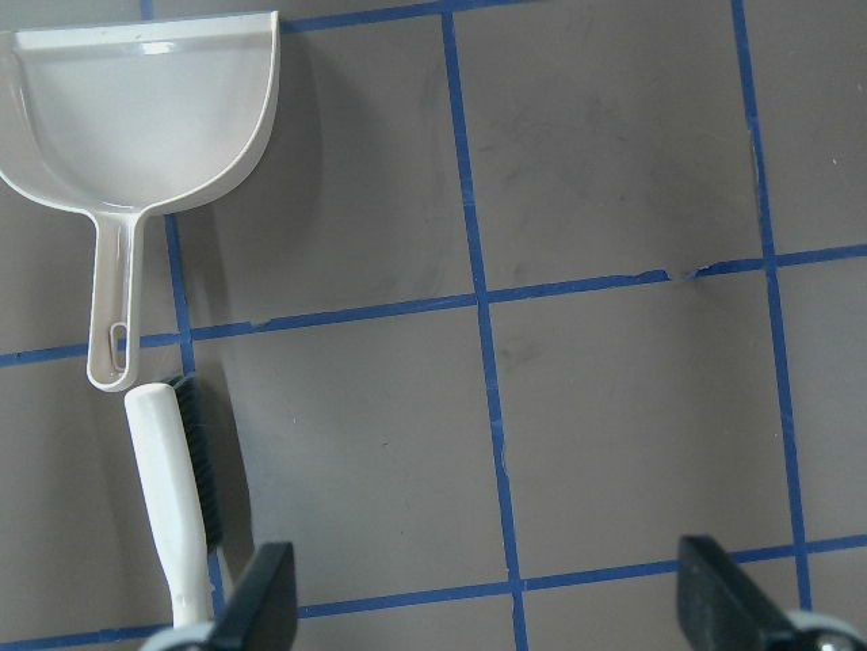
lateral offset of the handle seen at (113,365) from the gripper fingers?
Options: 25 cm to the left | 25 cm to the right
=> 25 cm to the left
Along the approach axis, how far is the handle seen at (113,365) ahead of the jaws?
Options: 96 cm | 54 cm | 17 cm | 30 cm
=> 30 cm
